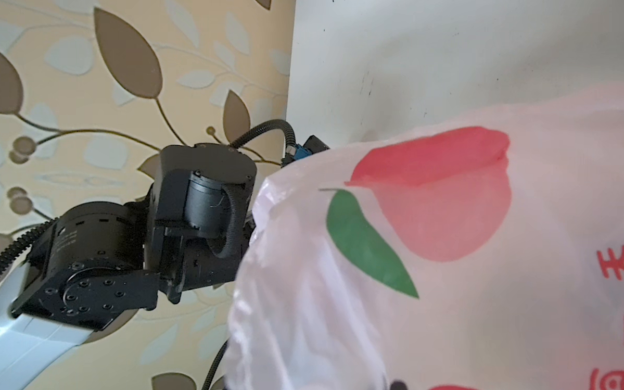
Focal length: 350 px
Seen from the camera, the surface at column 122, row 95 lies at a depth of 751 mm.
The surface at column 209, row 75 sits 815 mm from the camera.
The estimated distance from the surface at column 98, row 158 to the surface at column 24, row 209 is 135 mm.
Seen from the camera, the surface at column 98, row 158 lies at a depth of 745 mm.
From the viewpoint of this photo, the surface at column 24, row 209 is 708 mm away.
In the real scene, the surface at column 23, row 77 and the surface at column 209, row 75 are separated by 291 mm, point to point.
